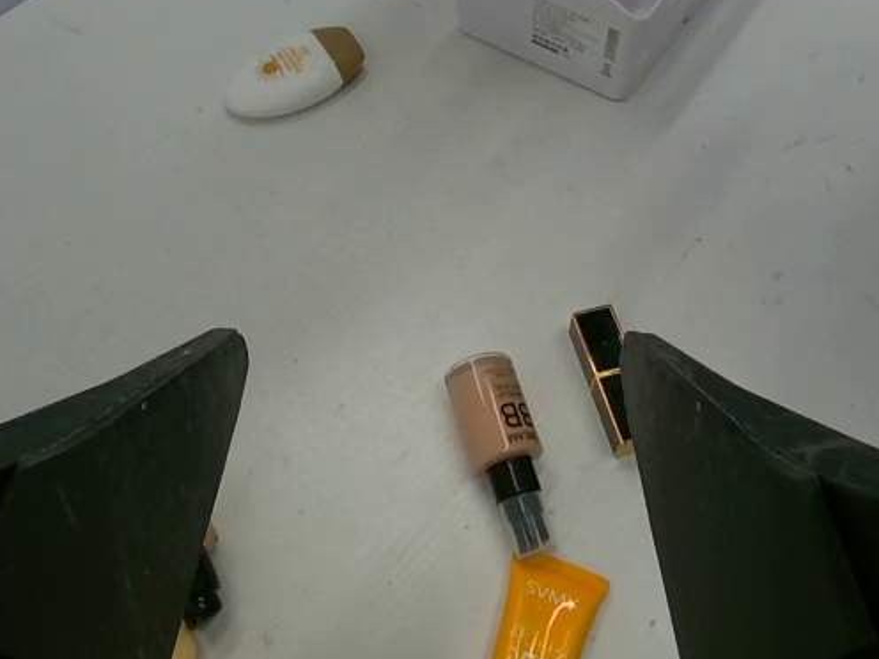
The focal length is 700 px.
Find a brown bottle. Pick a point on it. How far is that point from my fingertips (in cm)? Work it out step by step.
Where the fingertips would meet: at (429, 347), depth: about 14.9 cm
Brown bottle: at (486, 394), depth: about 33.7 cm
Ahead = object depth - fingertip depth = 33.7 - 14.9 = 18.8 cm
Right of the fingertips: about 2.1 cm
Down from the fingertips: about 4.4 cm
Straight-line distance = sqrt(ahead^2 + right^2 + down^2) = sqrt(18.8^2 + 2.1^2 + 4.4^2) = 19.4 cm
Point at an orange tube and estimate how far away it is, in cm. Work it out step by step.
Position in the image: (557, 597)
Edge pixels: (503, 618), (588, 637)
Size in the image = sqrt((588 - 503)^2 + (637 - 618)^2) = 87 px
True size: about 3.7 cm
Distance from the camera = focal length * true size / size in the image = 700 * 3.7 / 87 = 29.8 cm
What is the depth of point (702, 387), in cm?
10.6
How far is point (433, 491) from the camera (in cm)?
34.8
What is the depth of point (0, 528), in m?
0.072
